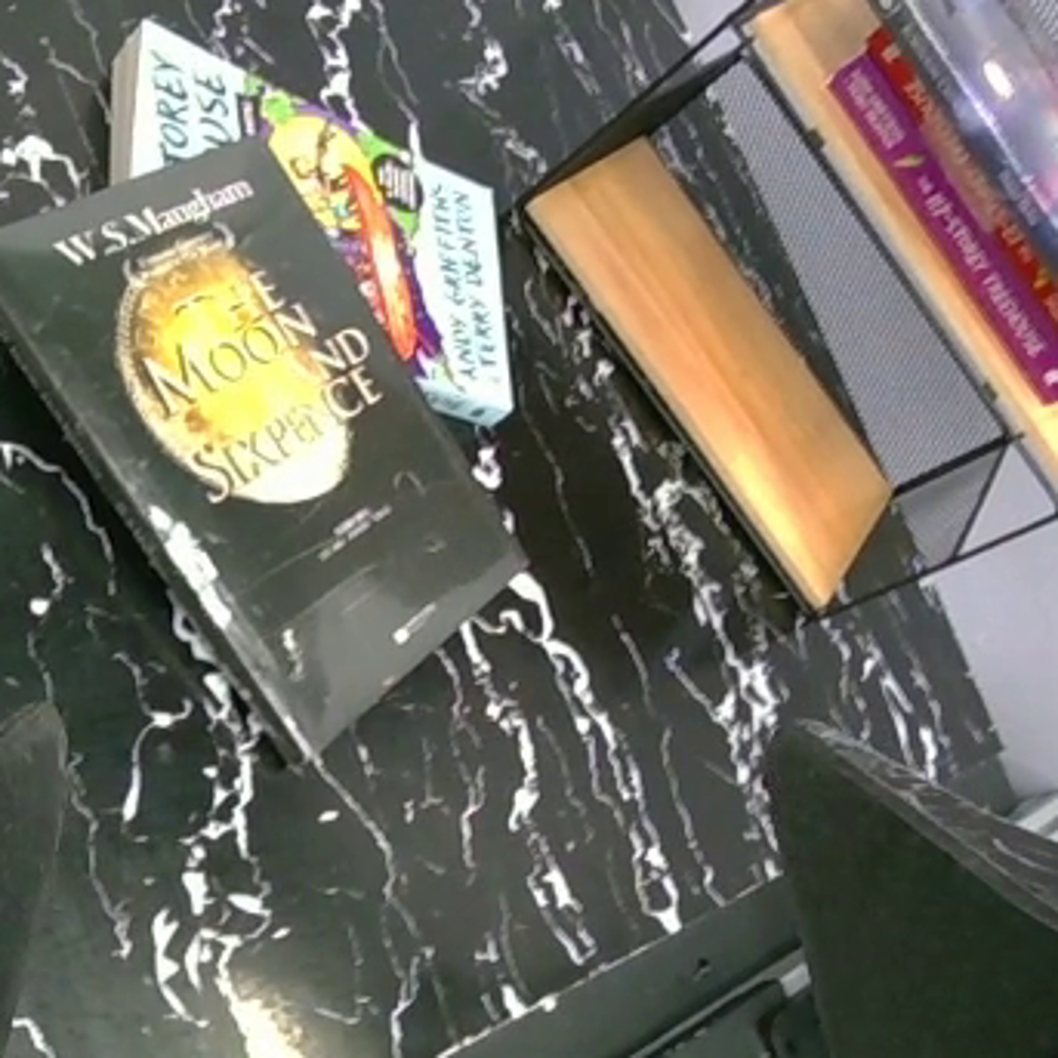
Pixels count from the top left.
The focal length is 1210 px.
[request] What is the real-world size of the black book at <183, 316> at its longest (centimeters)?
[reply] 21.3 cm.
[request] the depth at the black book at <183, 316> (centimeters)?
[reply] 45.1 cm.
